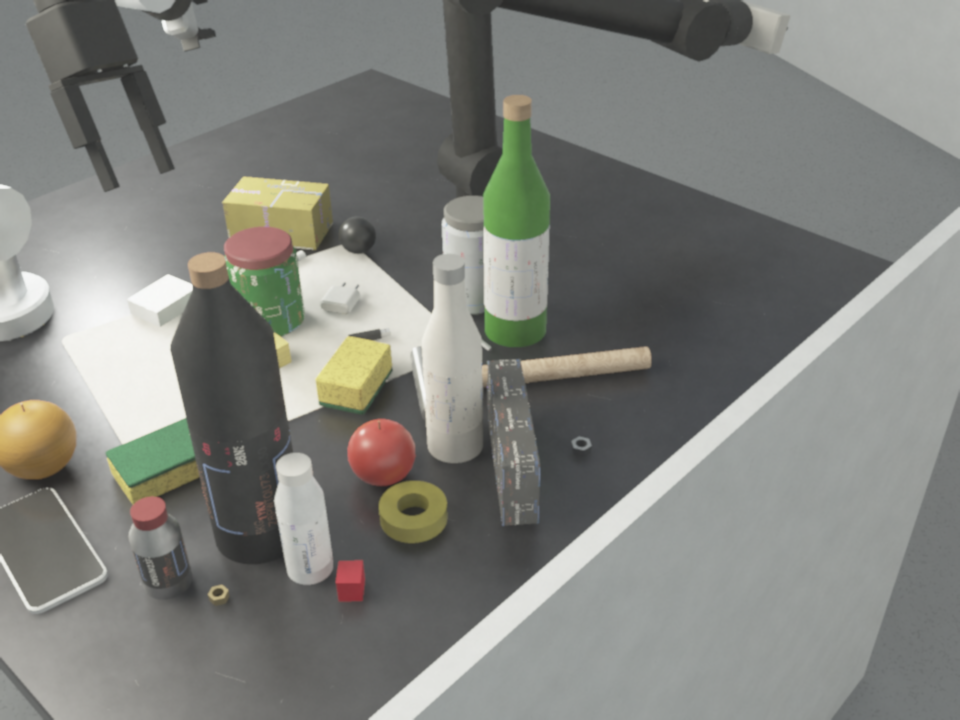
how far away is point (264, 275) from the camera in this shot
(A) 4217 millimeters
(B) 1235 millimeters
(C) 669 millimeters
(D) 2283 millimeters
(B) 1235 millimeters
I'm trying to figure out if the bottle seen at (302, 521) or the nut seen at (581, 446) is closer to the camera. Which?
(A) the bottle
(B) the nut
(A) the bottle
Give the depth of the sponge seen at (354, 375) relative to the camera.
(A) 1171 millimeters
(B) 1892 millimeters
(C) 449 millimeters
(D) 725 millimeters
(A) 1171 millimeters
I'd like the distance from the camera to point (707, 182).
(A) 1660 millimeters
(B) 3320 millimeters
(B) 3320 millimeters
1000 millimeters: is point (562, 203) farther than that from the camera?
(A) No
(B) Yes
(B) Yes
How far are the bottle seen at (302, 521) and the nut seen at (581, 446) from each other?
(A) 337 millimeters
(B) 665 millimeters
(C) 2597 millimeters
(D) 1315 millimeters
(A) 337 millimeters
